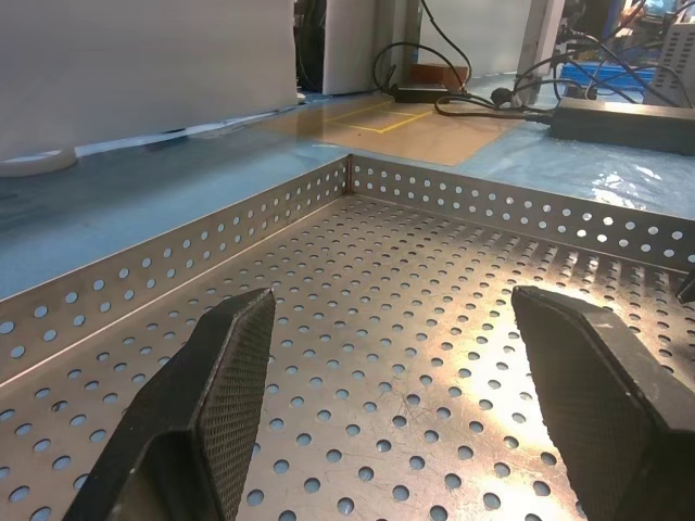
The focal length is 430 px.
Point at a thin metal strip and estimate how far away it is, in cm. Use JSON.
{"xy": [657, 239], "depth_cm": 31.1}
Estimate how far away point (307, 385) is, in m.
0.20
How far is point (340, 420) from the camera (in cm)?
18.7
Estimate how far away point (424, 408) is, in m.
0.19
